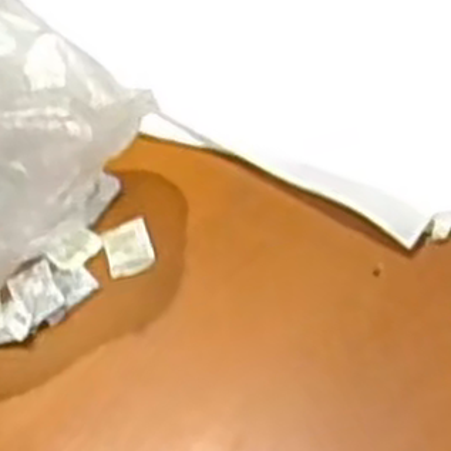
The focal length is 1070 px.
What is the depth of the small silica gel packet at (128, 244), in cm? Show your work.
Opposite edges: (121, 224), (138, 275)
Actual size ≈ 3.5 cm
Size in pixels = sqrt((138 - 121)^2 + (275 - 224)^2) = 54 px
Distance = focal length * actual size / size in pixels = 1070 * 3.5 / 54 = 69.4 cm
